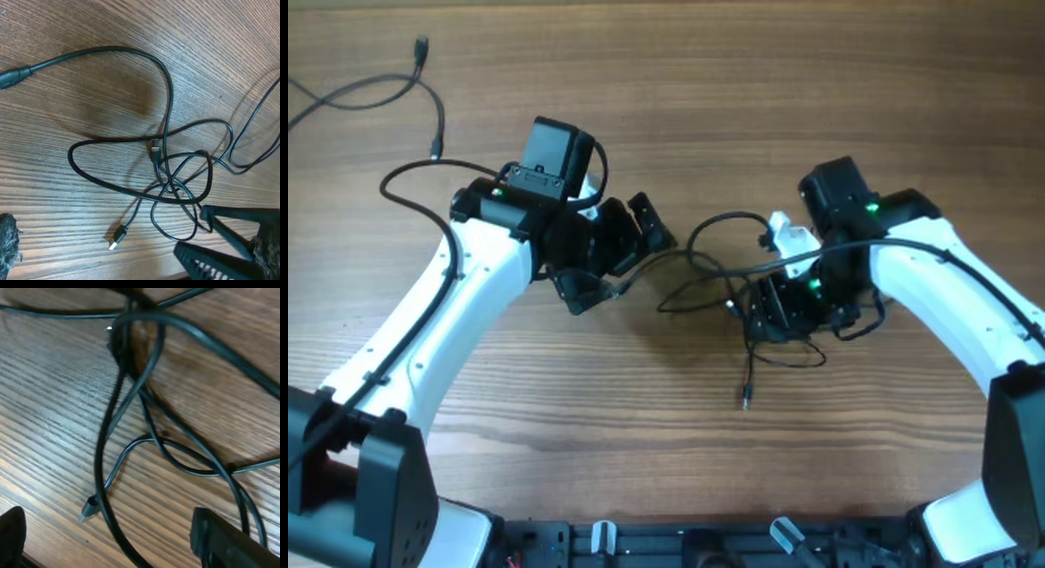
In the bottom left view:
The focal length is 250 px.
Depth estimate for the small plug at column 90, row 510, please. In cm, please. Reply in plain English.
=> The small plug at column 90, row 510 appears at a camera distance of 18.6 centimeters.
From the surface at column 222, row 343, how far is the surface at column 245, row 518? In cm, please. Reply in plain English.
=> The distance separating the surface at column 222, row 343 and the surface at column 245, row 518 is roughly 9.3 centimeters.
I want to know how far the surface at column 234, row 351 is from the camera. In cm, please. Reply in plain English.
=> The estimated depth of the surface at column 234, row 351 from the camera is 11.1 centimeters.
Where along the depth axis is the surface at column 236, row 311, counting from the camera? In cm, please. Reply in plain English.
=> Relative to the camera, the surface at column 236, row 311 sits at a depth of 10.6 centimeters.
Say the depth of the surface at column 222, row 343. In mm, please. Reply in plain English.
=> The surface at column 222, row 343 has a depth from the camera of 111 millimeters.
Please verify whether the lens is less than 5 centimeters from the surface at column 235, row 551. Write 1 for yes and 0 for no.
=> 0
